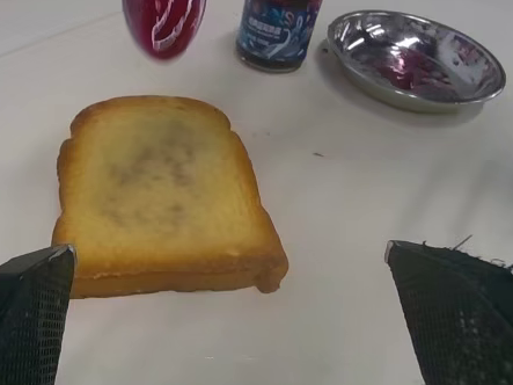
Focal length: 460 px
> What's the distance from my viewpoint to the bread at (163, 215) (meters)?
Its depth is about 0.219 m.
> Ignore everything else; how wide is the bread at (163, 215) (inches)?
My estimate is 3.9 in.
